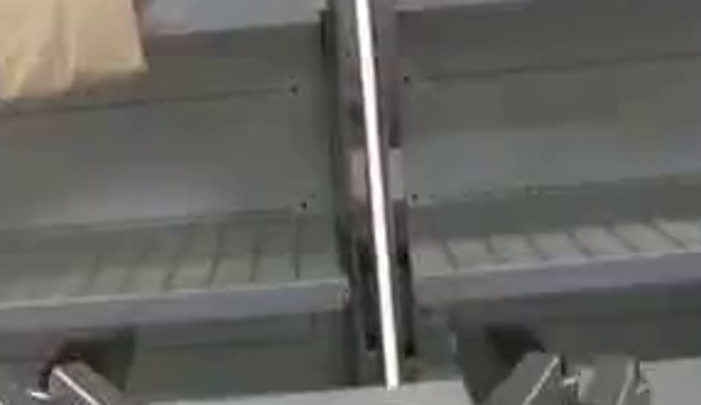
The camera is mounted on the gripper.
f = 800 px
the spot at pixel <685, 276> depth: 1.05 m
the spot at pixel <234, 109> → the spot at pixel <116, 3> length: 0.43 m
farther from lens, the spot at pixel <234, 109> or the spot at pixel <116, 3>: the spot at pixel <234, 109>
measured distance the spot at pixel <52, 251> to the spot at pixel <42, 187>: 0.17 m
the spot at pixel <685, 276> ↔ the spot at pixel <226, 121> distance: 0.74 m
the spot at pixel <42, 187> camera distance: 1.35 m
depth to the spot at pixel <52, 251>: 1.24 m
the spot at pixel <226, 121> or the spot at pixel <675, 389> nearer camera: the spot at pixel <675, 389>
